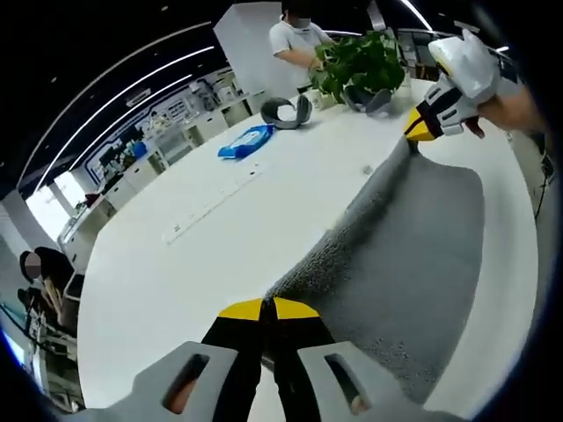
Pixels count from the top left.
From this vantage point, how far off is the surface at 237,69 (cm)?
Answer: Looks like 284.6 cm.
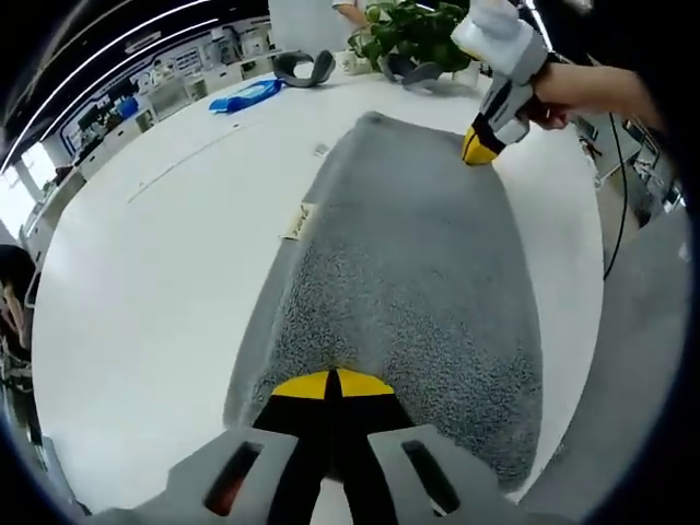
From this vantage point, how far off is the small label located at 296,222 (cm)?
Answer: Looks like 18.2 cm.
